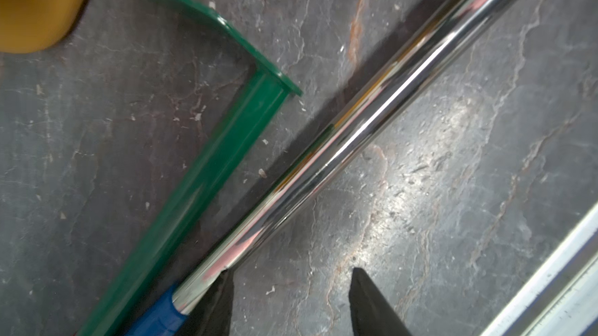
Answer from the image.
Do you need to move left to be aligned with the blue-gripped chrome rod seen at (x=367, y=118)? No
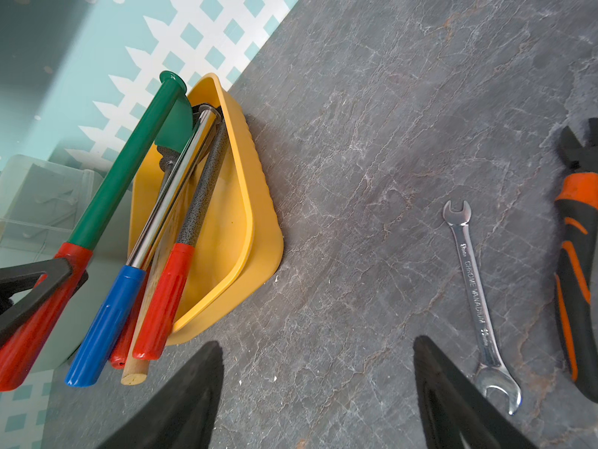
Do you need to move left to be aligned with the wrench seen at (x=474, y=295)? No
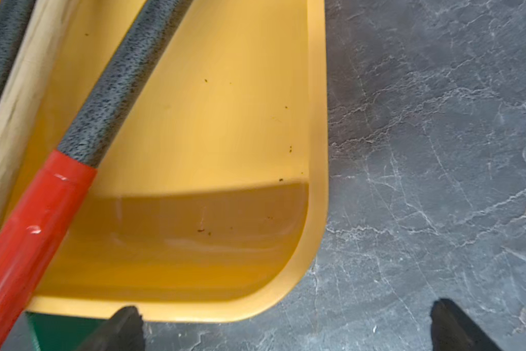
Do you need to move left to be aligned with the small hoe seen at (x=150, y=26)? Yes
